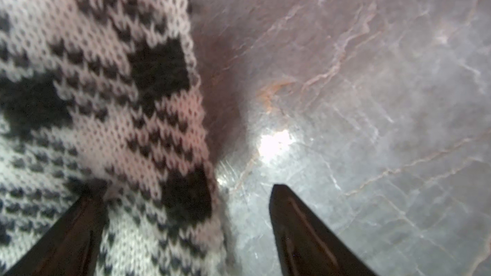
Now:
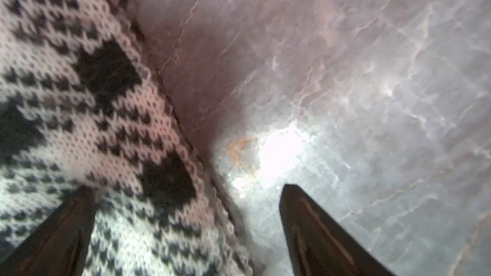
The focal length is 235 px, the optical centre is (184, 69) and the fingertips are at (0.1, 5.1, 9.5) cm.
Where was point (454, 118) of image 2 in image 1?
out of view
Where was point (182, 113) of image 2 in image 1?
[212, 51]
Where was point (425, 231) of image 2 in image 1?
[466, 196]
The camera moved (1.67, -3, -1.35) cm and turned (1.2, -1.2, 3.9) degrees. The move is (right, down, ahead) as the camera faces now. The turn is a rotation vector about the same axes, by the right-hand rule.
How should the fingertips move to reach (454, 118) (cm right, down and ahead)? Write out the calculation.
Same point in image 1: out of view, so can't triangulate
Depth by eye ≈ 11.9 cm
Right of the camera ≈ 13.8 cm
Down from the camera ≈ 2.3 cm
From the fingertips = (right, down, depth) - fingertips = (13.8, 2.3, 11.9) - (0.1, 5.1, 9.5) = (13.7, -2.8, 2.4) cm
Between the fingers? no
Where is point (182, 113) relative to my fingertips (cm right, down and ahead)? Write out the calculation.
Same point in image 1: (212, 51)
Lens distortion: small
With the camera's turn undone = (212, 51) rotated by (-1.2, 1.2, -3.9) degrees = (216, 54)
Disparity in y = 54 - 113 = -59 px
Pixels from centre = 54 - 69 = -15 px
Depth = (focal length · move down - pixels from centre · move ahead) / disparity = (235 · (-3) - (-15) · (-1.35)) / (-59) = (-705 - 20.25) / (-59) = -725.25 / (-59) = 12.3 cm
Right of the camera = (x - centre x) · depth / focal length = (182 - 184) · 12.3 / 235 = -0.1 cm
Down from the camera = (y - centre y) · depth / focal length = (113 - 69) · 12.3 / 235 = 2.3 cm
From the fingertips = (right, down, depth) - fingertips = (-0.1, 2.3, 12.3) - (0.1, 5.1, 9.5) = (-0.2, -2.8, 2.8) cm
Between the fingers? no
